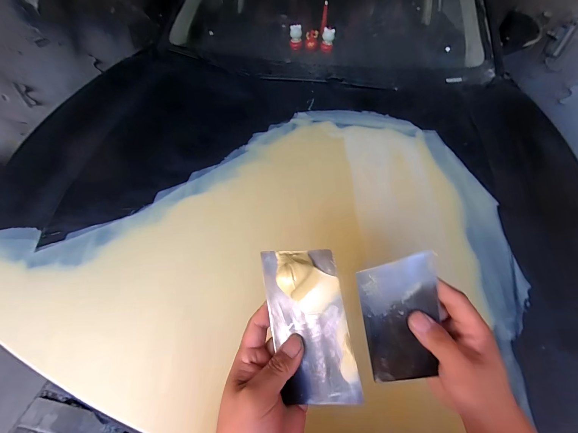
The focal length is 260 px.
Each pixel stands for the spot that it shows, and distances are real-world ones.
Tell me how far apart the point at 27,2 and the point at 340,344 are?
2923mm

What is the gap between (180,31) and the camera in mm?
1219

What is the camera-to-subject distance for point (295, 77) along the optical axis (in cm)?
97.2

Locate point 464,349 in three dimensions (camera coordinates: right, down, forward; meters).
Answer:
(0.162, 0.122, 0.238)

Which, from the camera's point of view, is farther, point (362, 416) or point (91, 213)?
point (362, 416)

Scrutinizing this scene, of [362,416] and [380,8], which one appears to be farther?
[380,8]

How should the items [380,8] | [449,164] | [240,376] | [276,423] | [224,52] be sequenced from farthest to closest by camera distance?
[380,8], [224,52], [449,164], [240,376], [276,423]

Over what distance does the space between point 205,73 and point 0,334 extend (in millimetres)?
882

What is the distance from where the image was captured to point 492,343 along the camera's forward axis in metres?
0.238

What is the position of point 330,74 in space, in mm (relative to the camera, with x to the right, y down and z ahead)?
(154, -528, 964)

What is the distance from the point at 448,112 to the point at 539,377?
2.160 feet

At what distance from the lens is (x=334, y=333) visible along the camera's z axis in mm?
228

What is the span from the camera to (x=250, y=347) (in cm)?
23.8

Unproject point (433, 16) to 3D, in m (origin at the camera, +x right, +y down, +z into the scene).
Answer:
(1.059, -1.469, 1.903)

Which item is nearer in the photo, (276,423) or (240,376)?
(276,423)

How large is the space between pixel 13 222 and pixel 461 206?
35.55 inches

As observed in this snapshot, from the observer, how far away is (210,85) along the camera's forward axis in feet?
2.741

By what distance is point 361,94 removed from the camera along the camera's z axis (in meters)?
0.854

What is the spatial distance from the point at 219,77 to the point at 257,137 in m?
0.421

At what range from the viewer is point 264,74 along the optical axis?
3.214ft

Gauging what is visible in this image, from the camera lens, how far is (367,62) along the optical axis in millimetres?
994

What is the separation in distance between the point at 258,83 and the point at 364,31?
1.724 metres

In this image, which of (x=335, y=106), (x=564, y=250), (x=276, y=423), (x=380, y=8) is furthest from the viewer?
(x=380, y=8)
